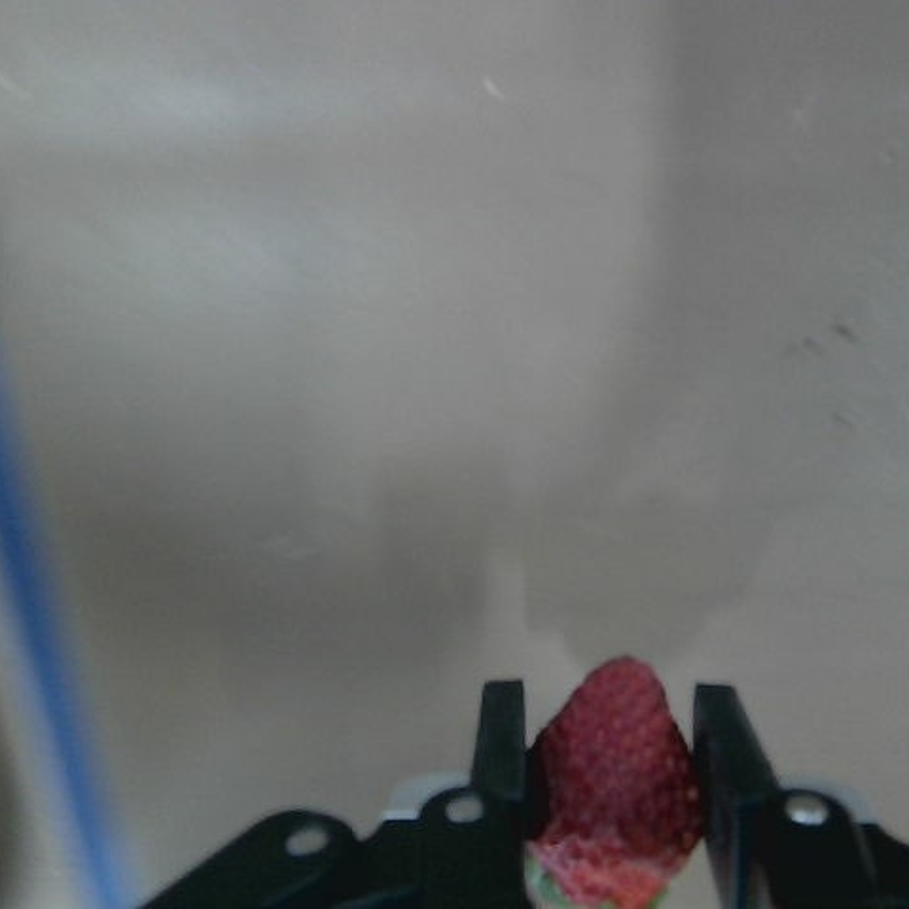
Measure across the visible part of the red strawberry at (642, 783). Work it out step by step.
True size: about 2.3 cm
Edge pixels: (546, 780), (696, 785)
Size in pixels = sqrt((696 - 546)^2 + (785 - 780)^2) = 150 px
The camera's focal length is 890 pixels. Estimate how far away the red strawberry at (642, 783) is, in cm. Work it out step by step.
Distance = focal length * true size / size in pixels = 890 * 2.3 / 150 = 13.6 cm
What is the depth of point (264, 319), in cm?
16.5
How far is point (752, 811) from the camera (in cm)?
11.2
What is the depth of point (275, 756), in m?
0.199
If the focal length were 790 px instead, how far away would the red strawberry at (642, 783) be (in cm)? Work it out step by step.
Distance = focal length * true size / size in pixels = 790 * 2.3 / 150 = 12.1 cm
